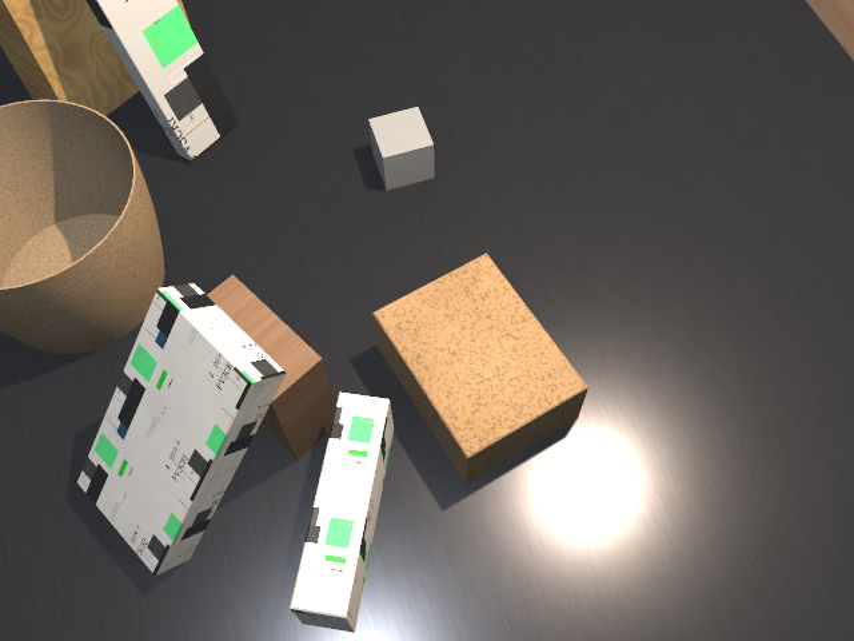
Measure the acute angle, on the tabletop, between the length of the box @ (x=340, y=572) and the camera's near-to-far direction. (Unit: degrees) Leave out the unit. 12
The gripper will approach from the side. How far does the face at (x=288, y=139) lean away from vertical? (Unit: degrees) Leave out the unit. 90
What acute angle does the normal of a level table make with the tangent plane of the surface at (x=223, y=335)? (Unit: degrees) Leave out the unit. 47
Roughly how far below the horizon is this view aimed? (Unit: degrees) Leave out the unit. 61
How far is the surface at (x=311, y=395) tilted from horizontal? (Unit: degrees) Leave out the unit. 90
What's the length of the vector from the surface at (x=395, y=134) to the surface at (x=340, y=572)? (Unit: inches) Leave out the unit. 10
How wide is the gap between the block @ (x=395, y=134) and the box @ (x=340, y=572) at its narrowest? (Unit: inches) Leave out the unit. 6
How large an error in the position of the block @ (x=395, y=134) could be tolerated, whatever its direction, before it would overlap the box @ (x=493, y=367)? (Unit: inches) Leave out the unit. 3
